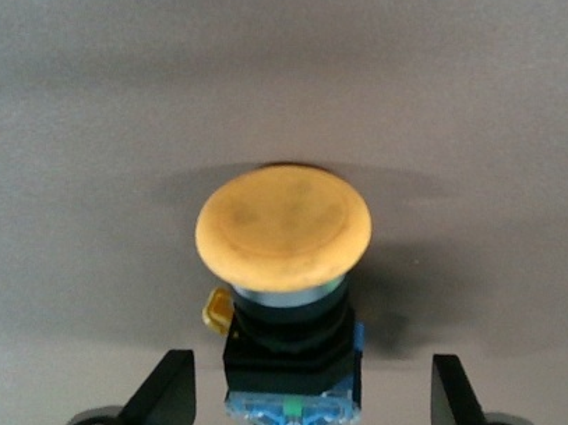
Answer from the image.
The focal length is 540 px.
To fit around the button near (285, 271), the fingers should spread 0.04 m.
